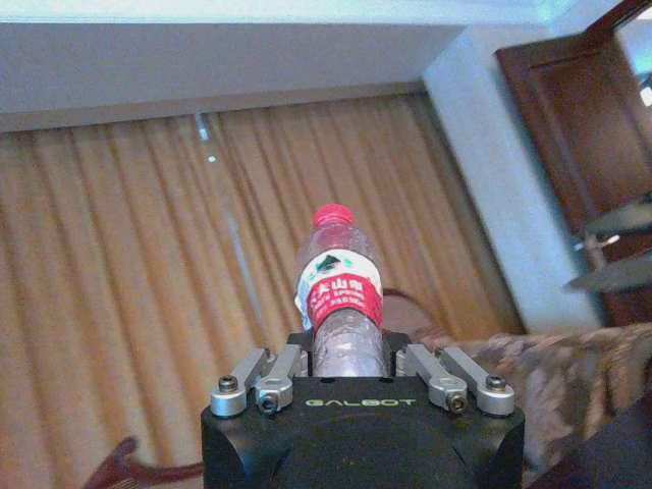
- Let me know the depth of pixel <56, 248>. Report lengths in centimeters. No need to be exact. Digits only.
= 185
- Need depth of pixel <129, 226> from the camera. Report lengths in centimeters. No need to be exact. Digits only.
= 200
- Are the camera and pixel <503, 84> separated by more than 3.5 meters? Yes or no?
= No
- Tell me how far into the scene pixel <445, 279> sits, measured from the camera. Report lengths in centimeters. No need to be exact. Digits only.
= 273
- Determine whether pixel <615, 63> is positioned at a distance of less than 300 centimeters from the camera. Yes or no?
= Yes
